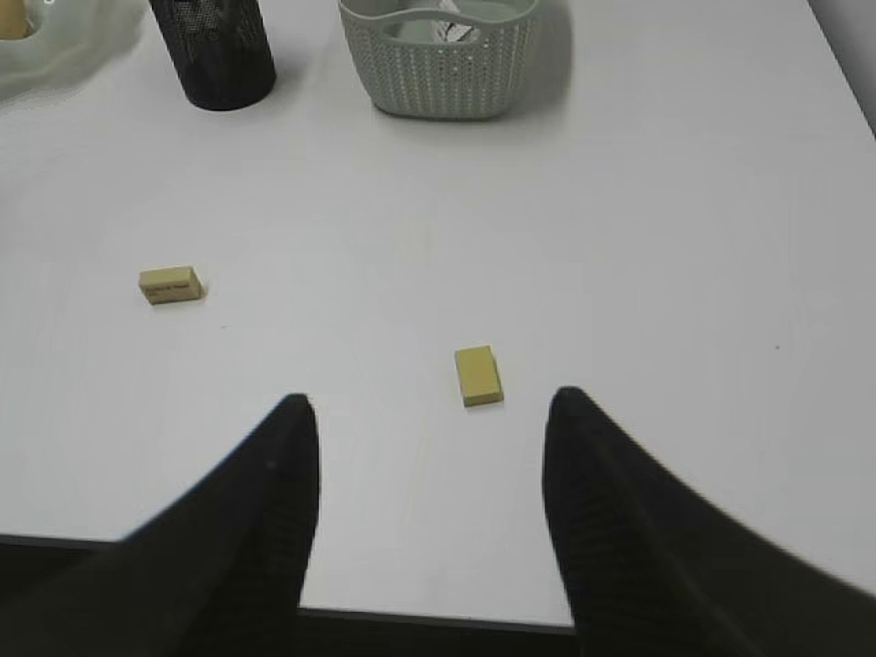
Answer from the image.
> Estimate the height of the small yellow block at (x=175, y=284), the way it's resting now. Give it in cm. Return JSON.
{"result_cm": 2.1}
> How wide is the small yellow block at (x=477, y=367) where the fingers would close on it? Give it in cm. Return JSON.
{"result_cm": 2.0}
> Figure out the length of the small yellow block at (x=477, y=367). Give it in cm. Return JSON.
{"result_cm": 3.2}
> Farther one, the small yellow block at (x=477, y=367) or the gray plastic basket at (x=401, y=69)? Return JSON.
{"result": "gray plastic basket"}
